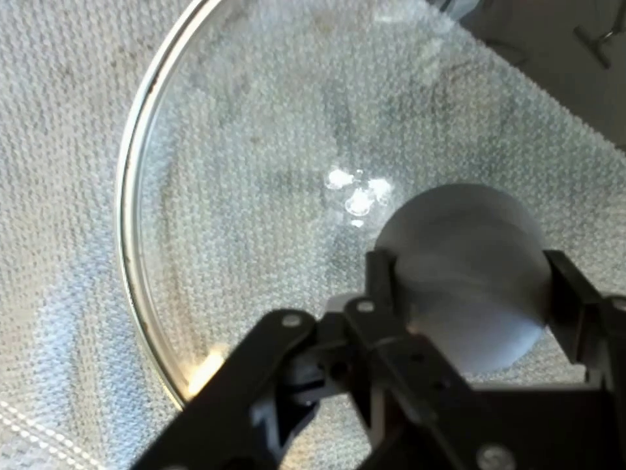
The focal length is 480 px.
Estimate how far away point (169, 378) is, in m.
0.21
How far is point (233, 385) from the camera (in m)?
0.09
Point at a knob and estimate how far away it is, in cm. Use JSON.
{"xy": [475, 228], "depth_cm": 15.1}
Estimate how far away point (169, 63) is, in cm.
19.0
